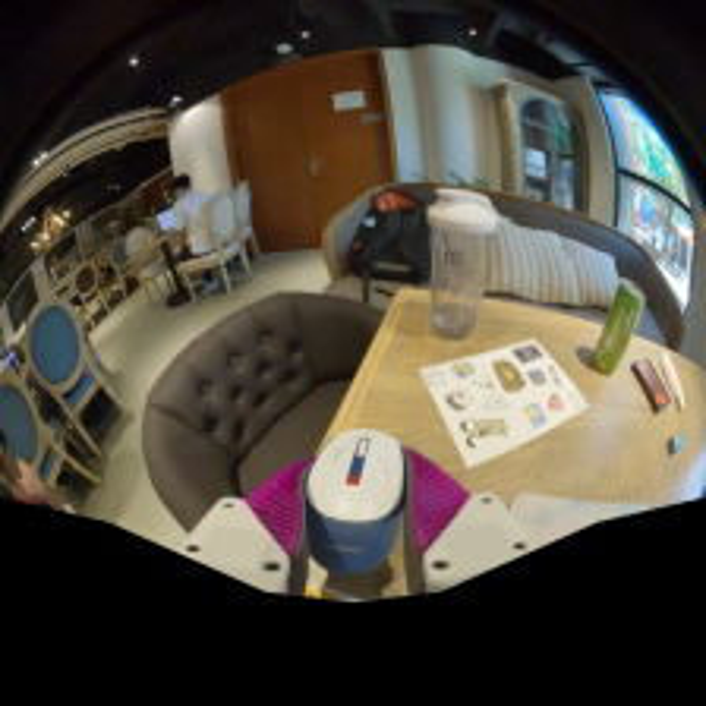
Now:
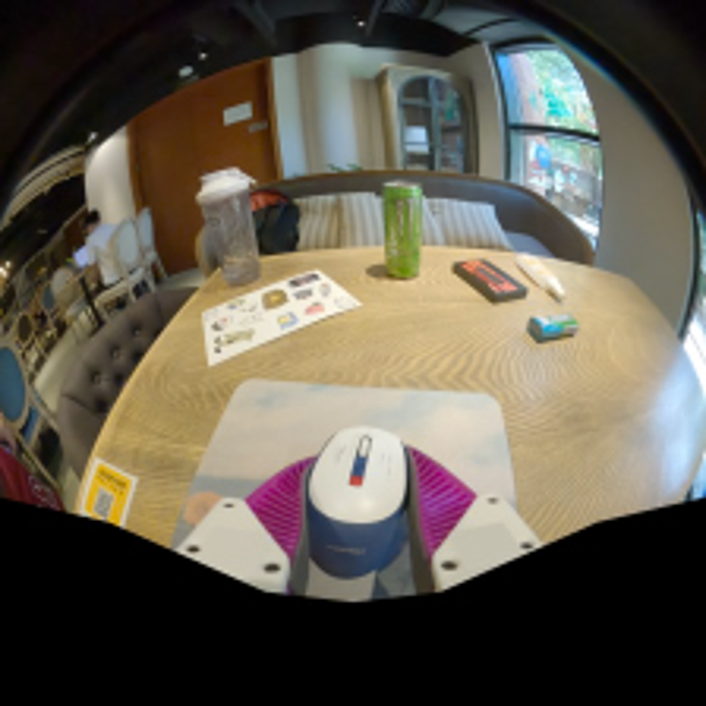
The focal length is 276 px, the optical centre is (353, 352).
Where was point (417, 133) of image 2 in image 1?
[536, 157]
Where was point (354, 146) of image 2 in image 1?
[474, 158]
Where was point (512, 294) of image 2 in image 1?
[663, 405]
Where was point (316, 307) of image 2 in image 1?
[556, 401]
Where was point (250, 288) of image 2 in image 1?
[470, 348]
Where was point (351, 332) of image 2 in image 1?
[588, 440]
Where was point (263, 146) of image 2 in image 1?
[377, 139]
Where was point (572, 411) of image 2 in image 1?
out of view
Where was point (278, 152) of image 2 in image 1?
[394, 149]
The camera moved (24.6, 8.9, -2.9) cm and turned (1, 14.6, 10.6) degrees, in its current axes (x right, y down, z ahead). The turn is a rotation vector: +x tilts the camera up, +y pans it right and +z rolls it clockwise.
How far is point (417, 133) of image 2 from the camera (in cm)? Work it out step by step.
In image 1: (536, 157)
Lens distortion: too large to triangulate
Depth ≈ 181.8 cm
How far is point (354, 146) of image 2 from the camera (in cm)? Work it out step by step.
In image 1: (474, 158)
Lens distortion: too large to triangulate
Depth ≈ 216.4 cm
